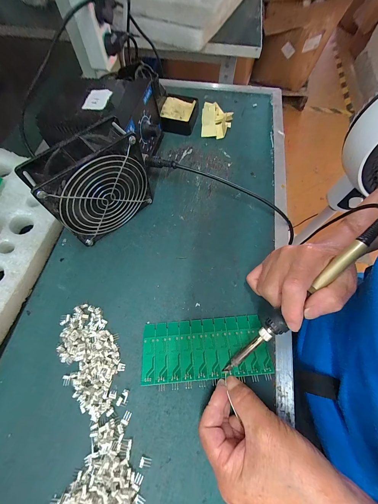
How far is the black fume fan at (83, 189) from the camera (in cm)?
26.4
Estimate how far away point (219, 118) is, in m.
0.379
